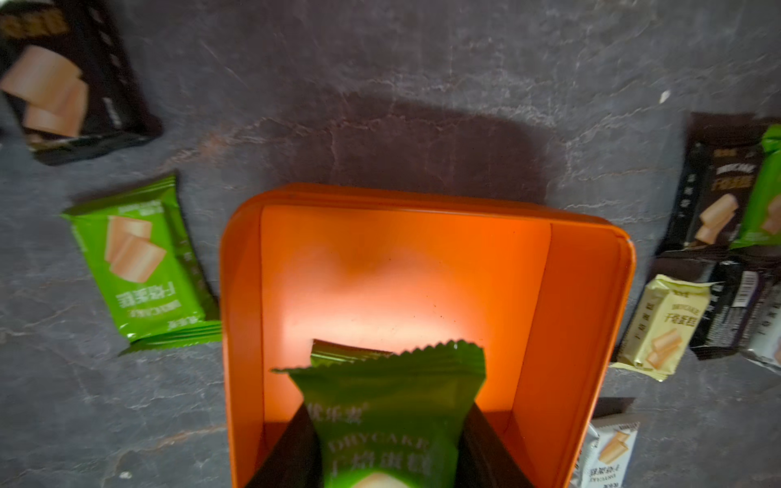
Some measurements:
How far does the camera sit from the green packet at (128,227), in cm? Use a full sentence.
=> The z-distance from the camera to the green packet at (128,227) is 13.5cm.
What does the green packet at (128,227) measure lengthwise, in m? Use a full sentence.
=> The longest measurement of the green packet at (128,227) is around 0.079m.
